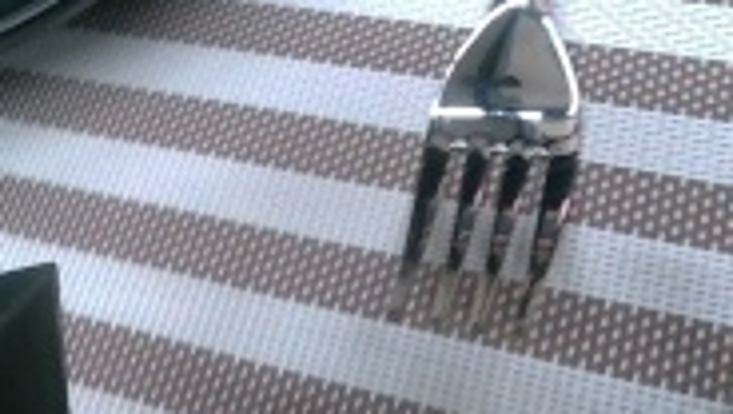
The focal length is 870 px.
How far away from the viewer does the fork at column 495, row 177 sit? Report lengths in cm.
13.8
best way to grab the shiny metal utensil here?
By the handle, avoiding the tips
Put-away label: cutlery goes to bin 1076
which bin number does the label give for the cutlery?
The cutlery goes to bin 1076.
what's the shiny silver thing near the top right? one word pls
Fork
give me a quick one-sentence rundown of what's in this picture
A shiny metal fork rests on a woven surface with brown and white stripes, with dark objects partly visible at the left edge.
